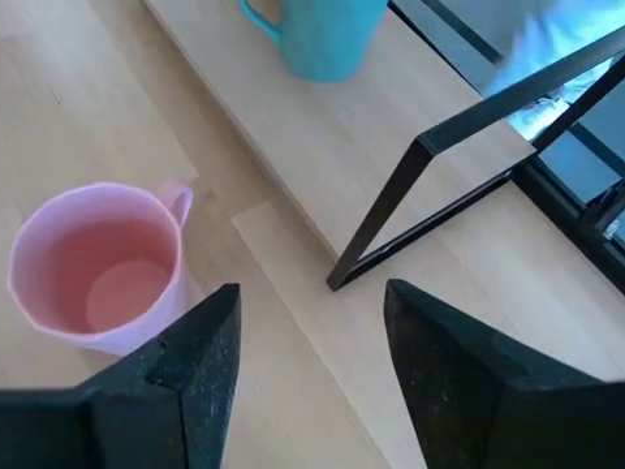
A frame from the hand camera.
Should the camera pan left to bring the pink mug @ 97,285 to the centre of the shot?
yes
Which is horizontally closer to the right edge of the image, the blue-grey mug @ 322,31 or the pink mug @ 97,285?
the blue-grey mug
